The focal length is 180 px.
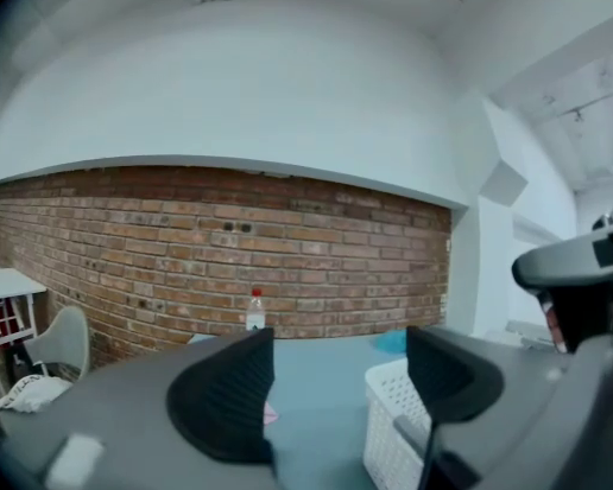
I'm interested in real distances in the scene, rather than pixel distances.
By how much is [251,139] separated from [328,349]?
0.831m

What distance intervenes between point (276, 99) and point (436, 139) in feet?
2.612

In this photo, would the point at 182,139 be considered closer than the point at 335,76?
Yes

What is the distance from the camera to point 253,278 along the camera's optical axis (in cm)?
70.1

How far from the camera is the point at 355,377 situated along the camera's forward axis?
1.511 feet

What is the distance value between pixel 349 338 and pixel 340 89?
1115 mm

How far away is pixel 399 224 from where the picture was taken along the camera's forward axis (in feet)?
2.574

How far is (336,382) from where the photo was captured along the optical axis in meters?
0.445

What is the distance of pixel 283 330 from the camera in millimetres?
704

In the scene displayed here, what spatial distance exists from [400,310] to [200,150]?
3.568 ft

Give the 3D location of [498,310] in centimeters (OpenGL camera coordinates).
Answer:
(106.5, -38.9, -63.2)

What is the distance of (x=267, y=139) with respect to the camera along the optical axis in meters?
0.591

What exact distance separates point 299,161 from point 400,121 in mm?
544

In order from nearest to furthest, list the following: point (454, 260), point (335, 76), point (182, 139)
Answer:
point (182, 139) < point (335, 76) < point (454, 260)

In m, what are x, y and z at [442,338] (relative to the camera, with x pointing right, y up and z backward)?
(0.053, -0.039, -0.054)

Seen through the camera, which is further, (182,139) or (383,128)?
(383,128)

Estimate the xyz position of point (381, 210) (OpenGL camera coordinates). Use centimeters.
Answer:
(35.0, 16.3, -77.5)

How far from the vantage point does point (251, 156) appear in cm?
58.3

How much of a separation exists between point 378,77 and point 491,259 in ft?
3.727

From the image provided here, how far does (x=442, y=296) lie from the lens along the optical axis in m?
0.803

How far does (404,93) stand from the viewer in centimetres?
67.4

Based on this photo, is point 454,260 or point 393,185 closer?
point 393,185

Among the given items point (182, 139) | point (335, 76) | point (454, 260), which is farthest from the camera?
point (454, 260)
